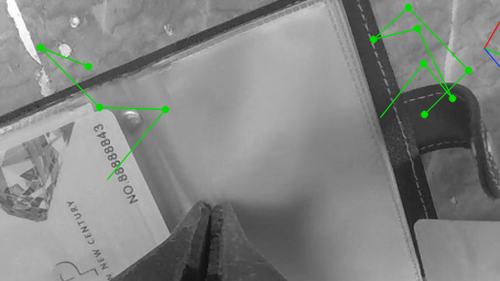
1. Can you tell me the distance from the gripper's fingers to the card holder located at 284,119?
3.6 cm
